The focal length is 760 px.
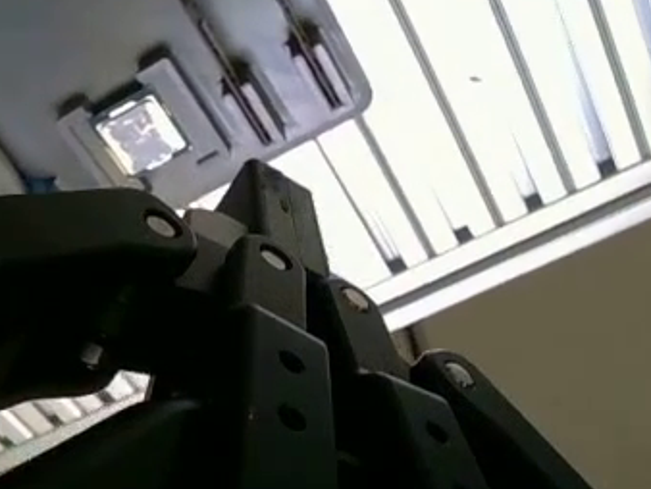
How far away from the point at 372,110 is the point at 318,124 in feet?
0.095

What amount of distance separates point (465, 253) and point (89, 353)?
0.344m

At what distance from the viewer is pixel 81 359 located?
10.0 centimetres

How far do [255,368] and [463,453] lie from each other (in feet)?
0.088

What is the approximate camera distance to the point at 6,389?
9.0 centimetres

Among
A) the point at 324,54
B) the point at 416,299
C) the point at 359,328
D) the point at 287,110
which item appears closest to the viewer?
the point at 359,328

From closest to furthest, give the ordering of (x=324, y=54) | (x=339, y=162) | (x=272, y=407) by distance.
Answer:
(x=272, y=407)
(x=324, y=54)
(x=339, y=162)

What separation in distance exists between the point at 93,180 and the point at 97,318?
29.0cm

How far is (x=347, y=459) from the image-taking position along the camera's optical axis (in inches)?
3.75

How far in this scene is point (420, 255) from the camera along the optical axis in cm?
42.7

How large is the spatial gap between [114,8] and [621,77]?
0.243 m

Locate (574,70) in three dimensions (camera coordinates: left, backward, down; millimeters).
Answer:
(-119, -377, -84)

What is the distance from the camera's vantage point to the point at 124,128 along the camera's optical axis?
1.146 ft

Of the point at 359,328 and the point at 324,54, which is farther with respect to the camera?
the point at 324,54

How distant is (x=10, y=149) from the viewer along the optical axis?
36.0cm

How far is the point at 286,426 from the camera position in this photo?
85 millimetres

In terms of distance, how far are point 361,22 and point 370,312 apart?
10.05 inches

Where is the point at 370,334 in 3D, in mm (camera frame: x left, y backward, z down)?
(-7, -118, 14)

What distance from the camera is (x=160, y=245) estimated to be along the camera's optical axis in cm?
10.4

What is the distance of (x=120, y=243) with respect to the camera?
99 millimetres

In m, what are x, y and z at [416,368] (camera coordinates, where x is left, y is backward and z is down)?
(-0.013, -0.117, 0.019)

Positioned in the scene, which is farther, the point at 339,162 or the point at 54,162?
the point at 339,162
